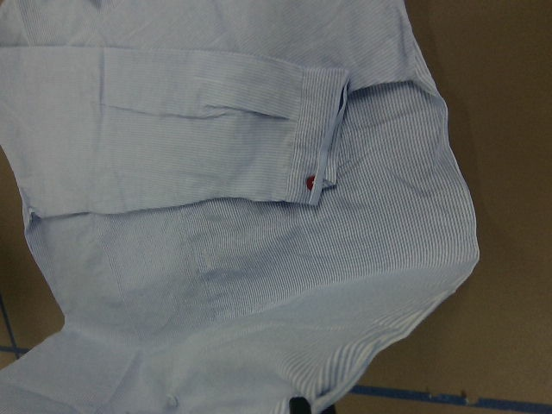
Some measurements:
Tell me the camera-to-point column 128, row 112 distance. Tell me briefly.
Around 43.5 cm.

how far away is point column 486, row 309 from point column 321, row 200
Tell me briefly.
Around 16.5 cm.

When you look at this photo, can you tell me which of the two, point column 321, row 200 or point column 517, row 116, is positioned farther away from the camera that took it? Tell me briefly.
Point column 321, row 200 lies farther out.

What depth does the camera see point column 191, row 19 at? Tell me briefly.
I'd estimate 37.9 cm.

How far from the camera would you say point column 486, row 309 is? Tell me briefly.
Depth: 33.3 cm.

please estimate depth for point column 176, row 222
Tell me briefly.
The camera is 43.9 cm from point column 176, row 222.

